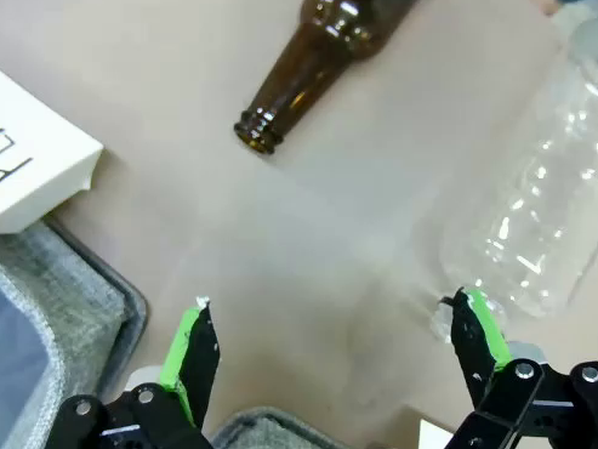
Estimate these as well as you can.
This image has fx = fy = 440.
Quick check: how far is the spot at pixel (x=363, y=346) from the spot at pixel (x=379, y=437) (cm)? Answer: 6 cm
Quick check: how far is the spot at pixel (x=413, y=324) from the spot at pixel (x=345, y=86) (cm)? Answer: 15 cm
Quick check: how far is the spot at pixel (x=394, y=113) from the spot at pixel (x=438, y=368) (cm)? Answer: 16 cm
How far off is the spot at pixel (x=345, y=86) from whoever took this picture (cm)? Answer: 26 cm
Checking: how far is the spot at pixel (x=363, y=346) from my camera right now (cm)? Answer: 25 cm
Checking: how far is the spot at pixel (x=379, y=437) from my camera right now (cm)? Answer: 25 cm
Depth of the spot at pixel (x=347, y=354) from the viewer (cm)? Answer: 25 cm
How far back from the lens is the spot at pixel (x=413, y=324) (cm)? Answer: 26 cm
